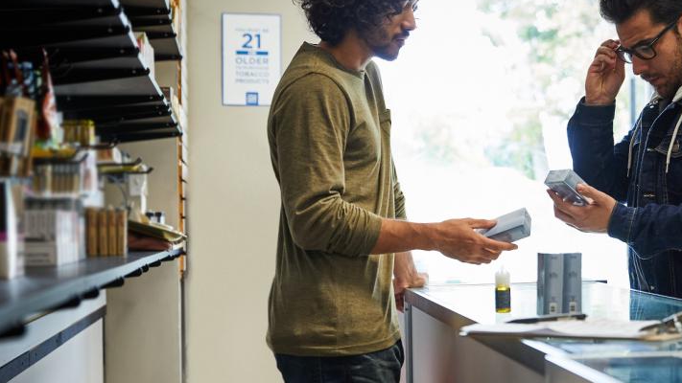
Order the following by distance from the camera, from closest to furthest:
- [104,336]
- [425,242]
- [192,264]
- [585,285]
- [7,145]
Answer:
1. [7,145]
2. [425,242]
3. [585,285]
4. [104,336]
5. [192,264]

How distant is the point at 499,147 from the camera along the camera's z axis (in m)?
4.59

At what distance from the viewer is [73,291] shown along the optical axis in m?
0.97

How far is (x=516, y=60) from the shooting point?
15.1 ft

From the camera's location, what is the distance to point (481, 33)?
458cm

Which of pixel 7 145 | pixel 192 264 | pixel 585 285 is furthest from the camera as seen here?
pixel 192 264

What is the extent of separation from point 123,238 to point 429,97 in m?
3.15

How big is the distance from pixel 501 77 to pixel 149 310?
243 cm

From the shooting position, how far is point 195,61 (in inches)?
168

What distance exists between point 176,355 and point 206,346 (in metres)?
1.26

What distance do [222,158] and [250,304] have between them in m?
0.73

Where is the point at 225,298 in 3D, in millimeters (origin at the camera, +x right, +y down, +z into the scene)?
(-565, 525, 4279)

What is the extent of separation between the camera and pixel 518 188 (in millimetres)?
4567

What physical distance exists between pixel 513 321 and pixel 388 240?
0.31 metres

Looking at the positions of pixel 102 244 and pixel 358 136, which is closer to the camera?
pixel 102 244

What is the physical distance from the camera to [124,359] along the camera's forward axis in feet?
9.86

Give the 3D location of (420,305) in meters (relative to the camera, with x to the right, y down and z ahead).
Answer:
(0.22, 0.32, 2.41)

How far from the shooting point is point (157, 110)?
227 cm

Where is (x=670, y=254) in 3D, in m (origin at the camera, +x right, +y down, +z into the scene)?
(0.83, 0.16, 2.18)

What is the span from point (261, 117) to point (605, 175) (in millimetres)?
2119

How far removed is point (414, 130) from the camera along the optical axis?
4524 mm

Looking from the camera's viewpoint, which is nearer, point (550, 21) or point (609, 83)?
point (609, 83)

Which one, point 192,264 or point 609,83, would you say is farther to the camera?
point 192,264
